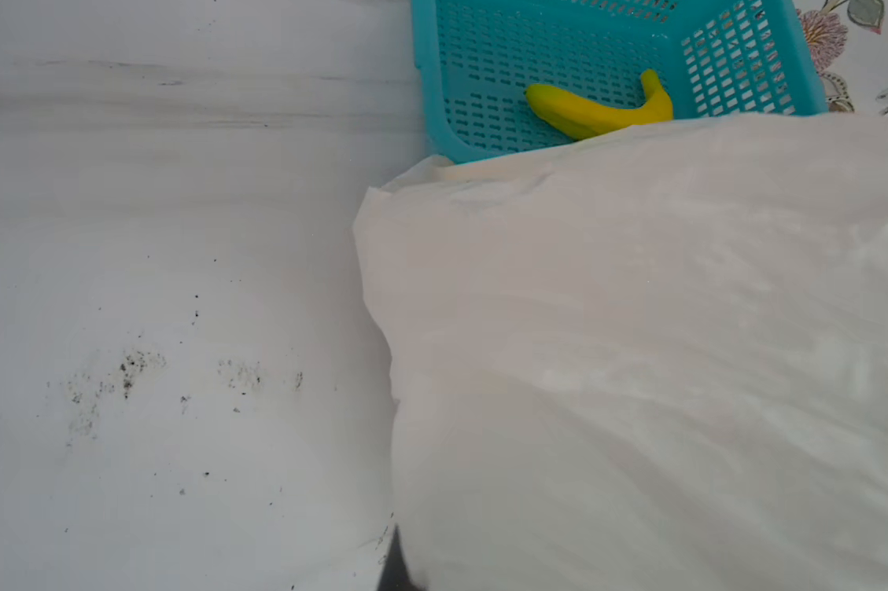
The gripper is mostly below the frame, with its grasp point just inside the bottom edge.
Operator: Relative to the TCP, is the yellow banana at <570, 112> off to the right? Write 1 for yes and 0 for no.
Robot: 1
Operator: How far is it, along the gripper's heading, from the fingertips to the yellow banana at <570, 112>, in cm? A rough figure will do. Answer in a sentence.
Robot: Counting only the direction the gripper points, the yellow banana at <570, 112> is ahead of the jaw tips by 38 centimetres.
